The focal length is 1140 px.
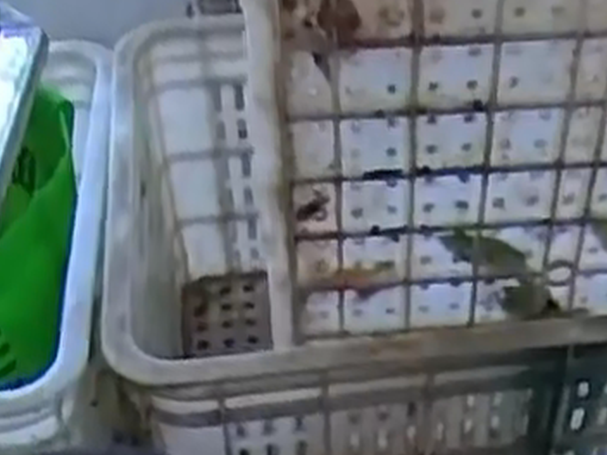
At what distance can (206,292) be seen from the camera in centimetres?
93.4

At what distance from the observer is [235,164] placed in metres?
0.862

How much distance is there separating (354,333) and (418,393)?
0.055 metres

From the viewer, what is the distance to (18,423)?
2.010 feet

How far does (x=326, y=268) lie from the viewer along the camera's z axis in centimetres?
63.5

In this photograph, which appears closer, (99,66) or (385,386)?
(385,386)

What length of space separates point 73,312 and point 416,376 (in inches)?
7.70

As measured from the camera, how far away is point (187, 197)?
0.886 m

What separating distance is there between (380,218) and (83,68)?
11.46 inches

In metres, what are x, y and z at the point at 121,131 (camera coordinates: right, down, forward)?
(-0.121, -0.064, 0.757)

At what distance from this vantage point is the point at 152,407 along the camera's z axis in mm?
641

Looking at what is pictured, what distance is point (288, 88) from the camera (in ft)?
1.784

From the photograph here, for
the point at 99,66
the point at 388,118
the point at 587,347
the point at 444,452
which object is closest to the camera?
the point at 388,118

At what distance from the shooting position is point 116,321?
62.3 centimetres

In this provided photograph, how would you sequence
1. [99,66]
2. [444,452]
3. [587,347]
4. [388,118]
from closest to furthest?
[388,118], [587,347], [444,452], [99,66]

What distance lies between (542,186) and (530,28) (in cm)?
10.9

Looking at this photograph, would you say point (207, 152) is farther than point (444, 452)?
Yes

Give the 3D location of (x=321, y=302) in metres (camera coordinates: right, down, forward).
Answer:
(0.010, 0.043, 0.651)

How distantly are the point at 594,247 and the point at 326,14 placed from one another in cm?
21.7

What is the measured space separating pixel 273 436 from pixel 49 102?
0.275 m

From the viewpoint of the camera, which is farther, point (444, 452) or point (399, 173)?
point (444, 452)

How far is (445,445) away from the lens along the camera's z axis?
0.714 meters

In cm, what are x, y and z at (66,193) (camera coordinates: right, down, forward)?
(-15.1, -2.1, 72.8)
